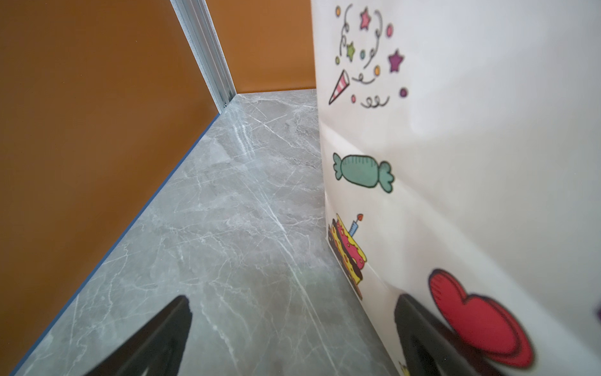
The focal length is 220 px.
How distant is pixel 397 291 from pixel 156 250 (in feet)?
0.751

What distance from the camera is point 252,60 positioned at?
425mm

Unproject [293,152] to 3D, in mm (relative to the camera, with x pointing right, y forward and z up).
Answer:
(-10, 289, 44)

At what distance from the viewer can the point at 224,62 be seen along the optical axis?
43.3 centimetres

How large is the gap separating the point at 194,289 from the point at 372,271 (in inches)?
6.08

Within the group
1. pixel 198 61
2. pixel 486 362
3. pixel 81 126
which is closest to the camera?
pixel 486 362

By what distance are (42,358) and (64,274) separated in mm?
91

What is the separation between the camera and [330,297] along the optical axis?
167 mm

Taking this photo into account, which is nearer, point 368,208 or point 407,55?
point 407,55

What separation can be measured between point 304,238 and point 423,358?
0.421ft

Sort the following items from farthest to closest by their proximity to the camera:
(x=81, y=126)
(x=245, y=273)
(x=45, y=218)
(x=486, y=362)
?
(x=81, y=126), (x=45, y=218), (x=245, y=273), (x=486, y=362)

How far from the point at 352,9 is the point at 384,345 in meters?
0.171

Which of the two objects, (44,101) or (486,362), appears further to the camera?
(44,101)

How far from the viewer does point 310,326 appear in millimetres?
157

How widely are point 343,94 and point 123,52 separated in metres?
0.340

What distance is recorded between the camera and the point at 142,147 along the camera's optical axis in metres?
0.310

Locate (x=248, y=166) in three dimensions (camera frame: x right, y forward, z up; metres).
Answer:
(-0.069, 0.285, 0.027)

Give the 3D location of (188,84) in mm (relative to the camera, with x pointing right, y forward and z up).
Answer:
(-207, 388, 178)

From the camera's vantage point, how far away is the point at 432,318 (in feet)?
0.256

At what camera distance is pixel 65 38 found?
0.222m

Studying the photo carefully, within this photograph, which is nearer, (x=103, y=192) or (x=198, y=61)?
(x=103, y=192)

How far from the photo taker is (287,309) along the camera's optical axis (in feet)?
0.546

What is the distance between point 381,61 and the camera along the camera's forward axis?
74 millimetres
